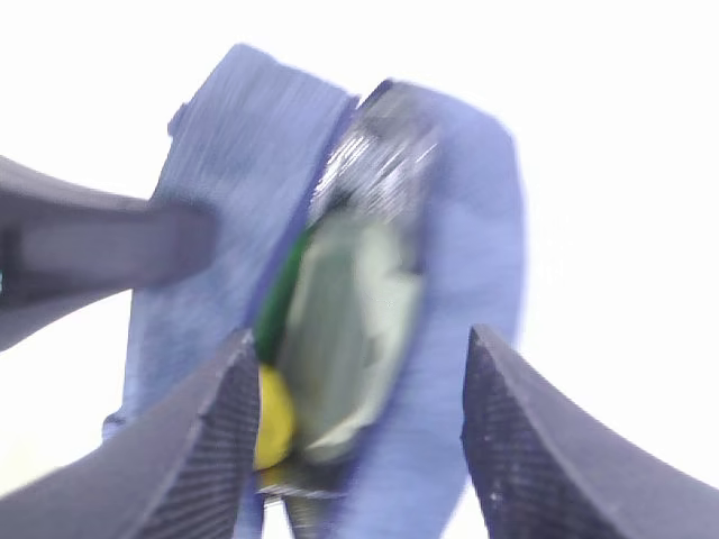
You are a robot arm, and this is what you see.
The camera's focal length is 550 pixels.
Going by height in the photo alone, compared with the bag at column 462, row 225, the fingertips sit lower.
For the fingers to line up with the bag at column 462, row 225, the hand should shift 28 millimetres to the right.
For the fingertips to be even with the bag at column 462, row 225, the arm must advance 34 millimetres.
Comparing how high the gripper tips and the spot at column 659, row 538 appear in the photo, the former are higher.
